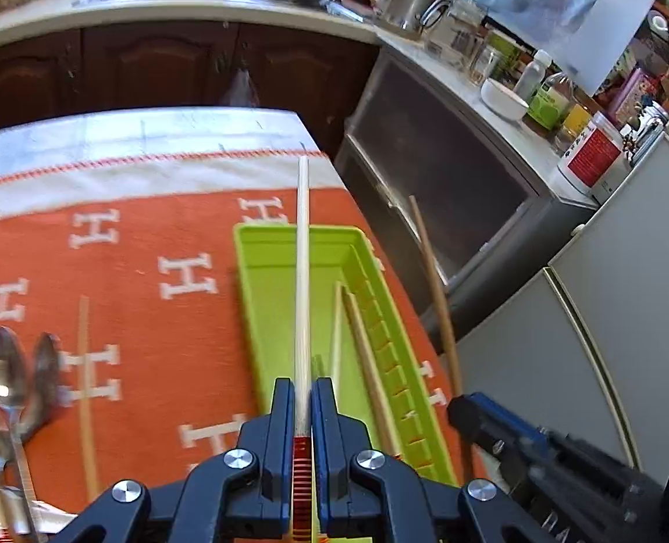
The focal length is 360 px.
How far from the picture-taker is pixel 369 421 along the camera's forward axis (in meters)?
0.261

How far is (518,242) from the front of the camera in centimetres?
58.1

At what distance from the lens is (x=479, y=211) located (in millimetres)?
648

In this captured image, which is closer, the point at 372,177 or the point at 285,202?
the point at 285,202

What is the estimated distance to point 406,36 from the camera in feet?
2.827

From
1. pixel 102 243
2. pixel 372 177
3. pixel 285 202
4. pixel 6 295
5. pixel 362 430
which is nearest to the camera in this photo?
pixel 362 430

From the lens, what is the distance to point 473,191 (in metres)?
0.655

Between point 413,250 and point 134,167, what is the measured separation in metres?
0.632

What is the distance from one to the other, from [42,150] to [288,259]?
13.98 inches

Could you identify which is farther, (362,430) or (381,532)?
(362,430)

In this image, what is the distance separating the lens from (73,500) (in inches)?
5.83

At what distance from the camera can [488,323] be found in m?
0.662

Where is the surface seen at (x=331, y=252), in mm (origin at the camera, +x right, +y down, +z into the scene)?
(-2, -18, 335)

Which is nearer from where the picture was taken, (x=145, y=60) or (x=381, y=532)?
(x=381, y=532)

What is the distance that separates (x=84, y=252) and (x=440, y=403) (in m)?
0.347

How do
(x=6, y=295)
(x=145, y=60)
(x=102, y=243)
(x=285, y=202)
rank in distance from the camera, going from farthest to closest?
(x=145, y=60), (x=285, y=202), (x=102, y=243), (x=6, y=295)

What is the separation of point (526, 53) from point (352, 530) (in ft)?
3.398

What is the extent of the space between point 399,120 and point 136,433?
2.723ft

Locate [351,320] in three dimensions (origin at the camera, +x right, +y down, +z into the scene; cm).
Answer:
(1.5, 4.3, 31.4)

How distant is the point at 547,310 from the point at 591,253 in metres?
0.133

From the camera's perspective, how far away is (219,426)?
0.729ft

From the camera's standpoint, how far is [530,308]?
1.884ft

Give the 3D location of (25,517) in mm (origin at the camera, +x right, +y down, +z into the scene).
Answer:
(-190, 151, 117)
